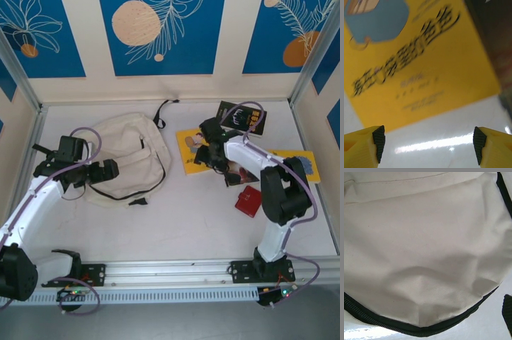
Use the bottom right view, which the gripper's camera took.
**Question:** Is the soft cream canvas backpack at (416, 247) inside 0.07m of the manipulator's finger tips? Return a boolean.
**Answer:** false

